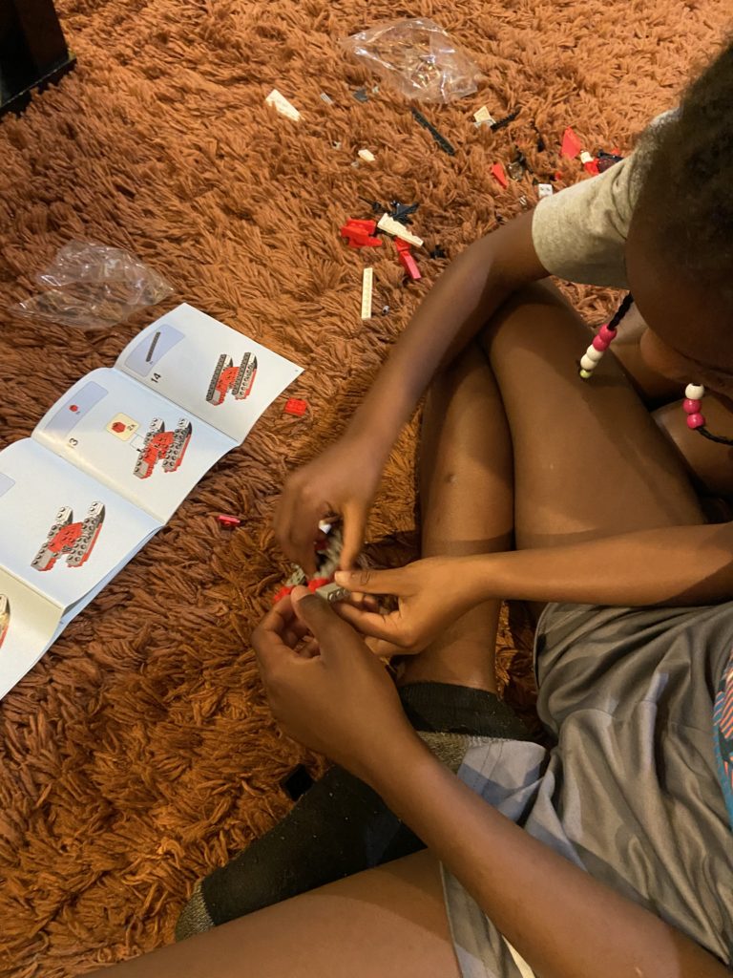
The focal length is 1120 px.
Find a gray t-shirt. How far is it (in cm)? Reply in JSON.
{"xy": [595, 220], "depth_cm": 68.5}
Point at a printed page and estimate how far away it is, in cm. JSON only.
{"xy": [133, 440], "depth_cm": 83.2}
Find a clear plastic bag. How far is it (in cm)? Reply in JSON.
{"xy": [94, 287], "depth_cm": 89.9}
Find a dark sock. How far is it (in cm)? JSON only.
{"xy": [343, 818], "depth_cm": 65.6}
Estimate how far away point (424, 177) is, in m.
0.998
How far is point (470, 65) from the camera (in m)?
1.080
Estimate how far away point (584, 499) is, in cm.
69.3
